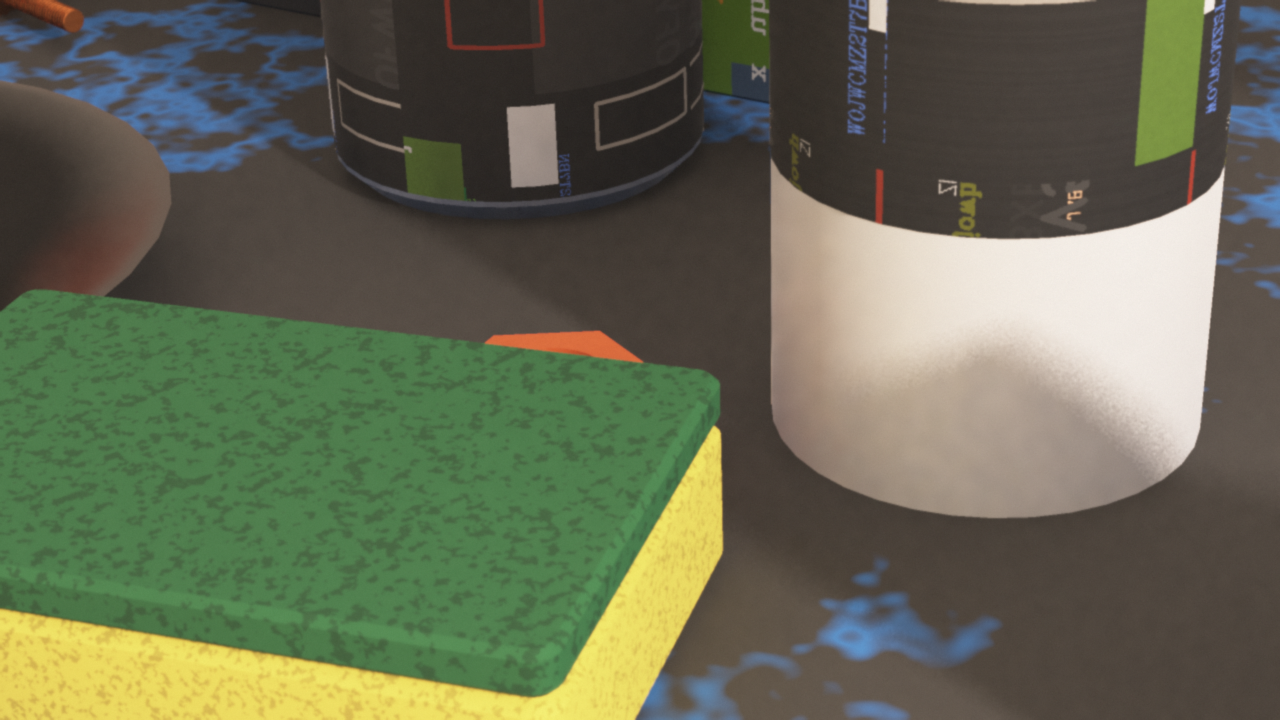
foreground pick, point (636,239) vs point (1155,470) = point (1155,470)
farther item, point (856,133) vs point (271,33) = point (271,33)
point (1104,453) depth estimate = 298 mm
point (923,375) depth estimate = 292 mm
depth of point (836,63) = 281 mm
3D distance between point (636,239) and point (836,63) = 103 mm
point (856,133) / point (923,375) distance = 33 mm
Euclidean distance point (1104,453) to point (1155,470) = 11 mm
